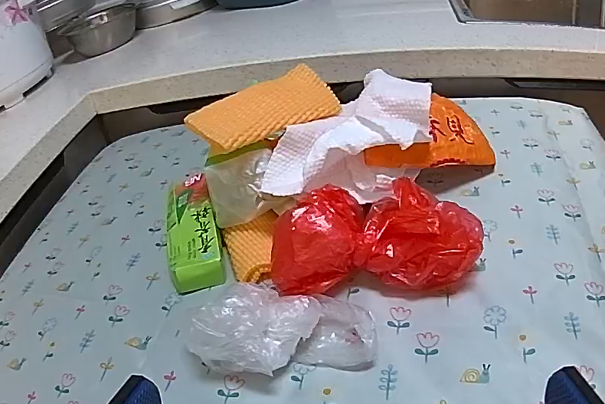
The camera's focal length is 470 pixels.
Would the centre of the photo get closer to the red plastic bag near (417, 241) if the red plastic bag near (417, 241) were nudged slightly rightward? No.
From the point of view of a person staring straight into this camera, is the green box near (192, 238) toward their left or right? Right.
